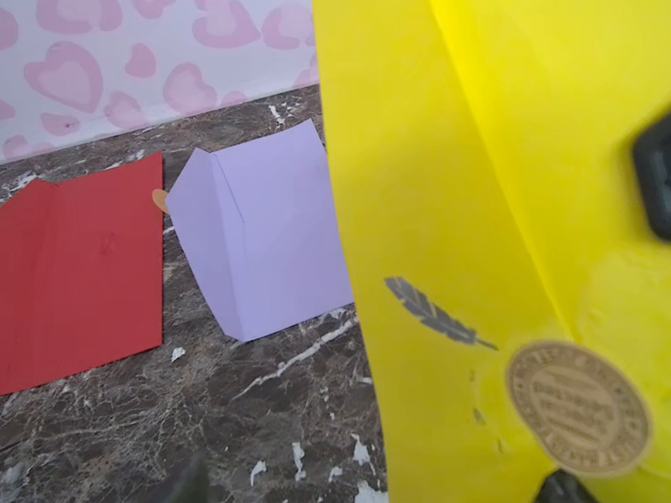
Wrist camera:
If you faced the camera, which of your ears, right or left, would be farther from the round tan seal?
right

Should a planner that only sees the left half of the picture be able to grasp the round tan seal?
no

